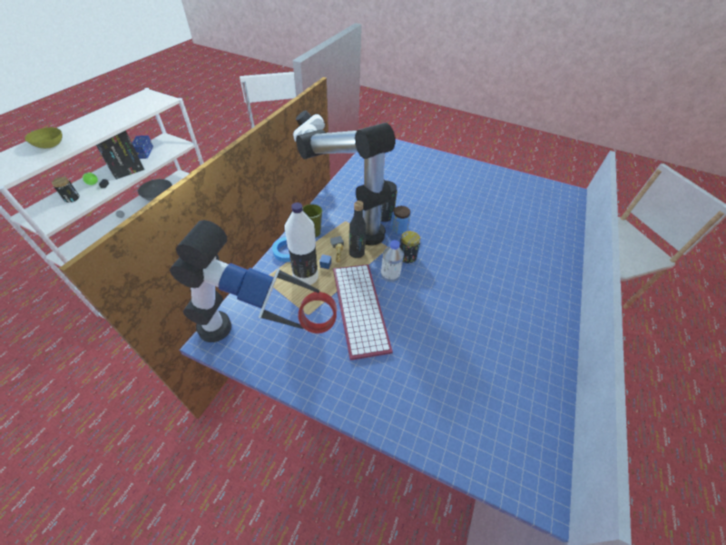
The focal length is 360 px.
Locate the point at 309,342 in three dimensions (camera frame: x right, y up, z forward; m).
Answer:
(-0.165, -0.215, 1.090)

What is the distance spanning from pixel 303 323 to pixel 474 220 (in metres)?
0.948

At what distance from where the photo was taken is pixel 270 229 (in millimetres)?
1848

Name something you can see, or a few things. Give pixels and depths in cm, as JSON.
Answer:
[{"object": "jar", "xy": [409, 246], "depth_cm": 125.4}, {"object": "bottle", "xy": [392, 262], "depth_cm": 118.2}, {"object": "cup", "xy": [317, 220], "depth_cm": 132.1}]

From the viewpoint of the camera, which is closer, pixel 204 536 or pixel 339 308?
pixel 339 308

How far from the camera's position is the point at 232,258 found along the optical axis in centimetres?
162.8

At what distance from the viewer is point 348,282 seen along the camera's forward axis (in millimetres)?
1226

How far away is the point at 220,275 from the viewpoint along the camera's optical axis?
0.819 meters

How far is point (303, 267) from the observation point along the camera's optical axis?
1161 mm

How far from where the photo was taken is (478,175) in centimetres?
171.6

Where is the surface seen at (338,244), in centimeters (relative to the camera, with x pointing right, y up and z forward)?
(-9.3, 10.4, 133.4)

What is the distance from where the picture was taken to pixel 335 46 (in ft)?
7.686

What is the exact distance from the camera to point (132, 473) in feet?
5.422

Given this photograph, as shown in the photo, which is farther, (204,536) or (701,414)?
(701,414)

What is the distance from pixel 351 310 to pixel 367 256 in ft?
0.862

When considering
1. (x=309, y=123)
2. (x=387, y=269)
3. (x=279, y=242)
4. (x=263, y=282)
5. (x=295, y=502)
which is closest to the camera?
(x=263, y=282)

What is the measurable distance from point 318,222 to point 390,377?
629 mm

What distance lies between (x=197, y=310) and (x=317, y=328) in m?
0.347
